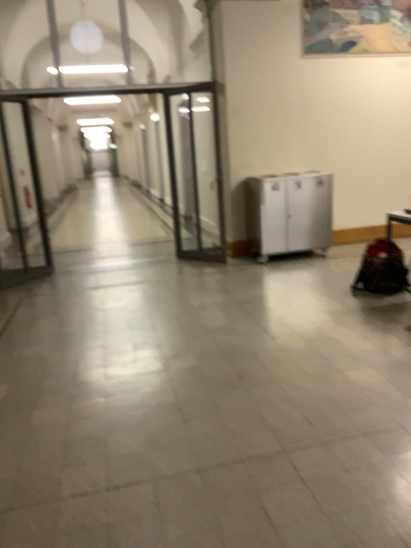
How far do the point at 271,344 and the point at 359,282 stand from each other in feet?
4.76

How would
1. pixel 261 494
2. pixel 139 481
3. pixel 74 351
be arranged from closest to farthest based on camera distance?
pixel 261 494 < pixel 139 481 < pixel 74 351

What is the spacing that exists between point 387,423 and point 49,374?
81.9 inches

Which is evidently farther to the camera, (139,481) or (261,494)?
(139,481)

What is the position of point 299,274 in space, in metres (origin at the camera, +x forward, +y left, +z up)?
(4.88, -1.01, -0.06)

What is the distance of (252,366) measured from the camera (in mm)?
2959

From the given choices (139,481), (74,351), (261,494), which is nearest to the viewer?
(261,494)

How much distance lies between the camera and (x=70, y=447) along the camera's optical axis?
225 centimetres

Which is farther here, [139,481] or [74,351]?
[74,351]

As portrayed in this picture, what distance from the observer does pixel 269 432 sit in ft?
7.40

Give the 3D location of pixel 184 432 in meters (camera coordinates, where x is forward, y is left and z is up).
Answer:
(2.31, 0.10, -0.83)

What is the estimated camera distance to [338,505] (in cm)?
176

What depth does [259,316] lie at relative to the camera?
150 inches

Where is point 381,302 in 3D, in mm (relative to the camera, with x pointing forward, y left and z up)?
(3949, -1519, -291)

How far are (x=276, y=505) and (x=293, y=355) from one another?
1352 mm

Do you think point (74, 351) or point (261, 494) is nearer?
point (261, 494)

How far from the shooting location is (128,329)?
3.75 meters

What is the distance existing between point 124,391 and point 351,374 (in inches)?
53.7

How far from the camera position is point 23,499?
6.33ft

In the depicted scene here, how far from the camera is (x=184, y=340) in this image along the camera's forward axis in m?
3.47

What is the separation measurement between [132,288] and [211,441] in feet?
9.22

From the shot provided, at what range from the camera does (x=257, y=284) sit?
468cm

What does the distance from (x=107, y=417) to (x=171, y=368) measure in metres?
0.64
